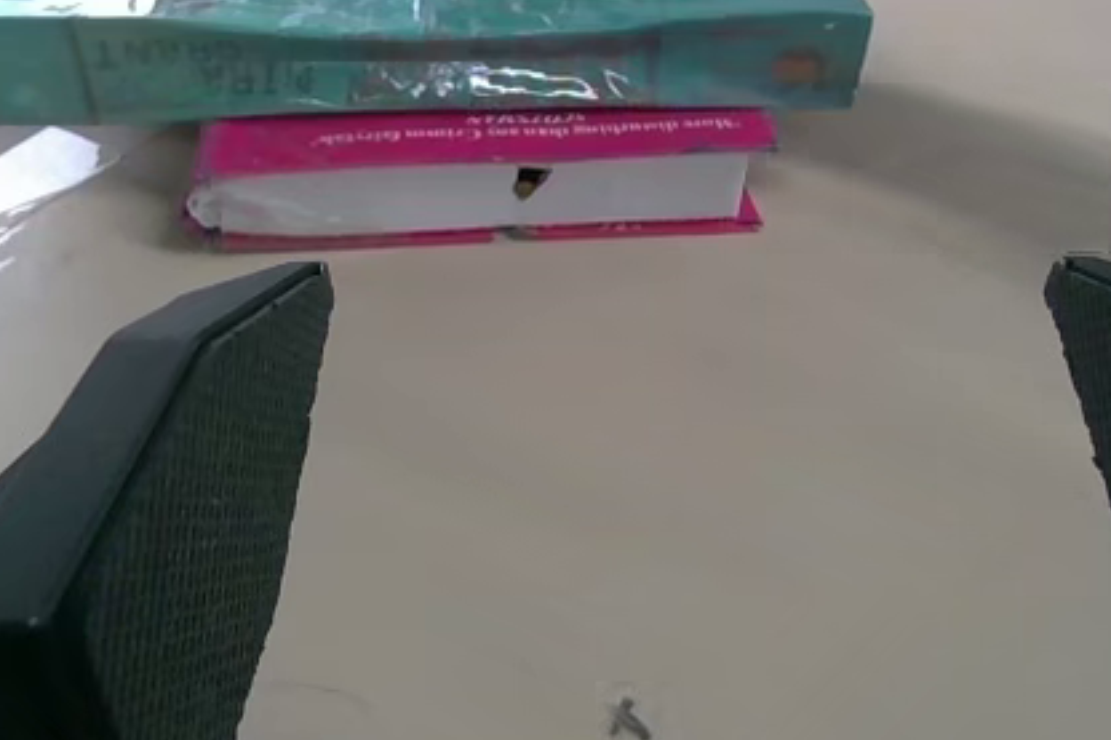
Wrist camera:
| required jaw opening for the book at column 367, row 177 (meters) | 0.035 |
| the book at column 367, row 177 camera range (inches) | 10.9 |
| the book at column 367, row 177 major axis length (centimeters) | 14.7 |
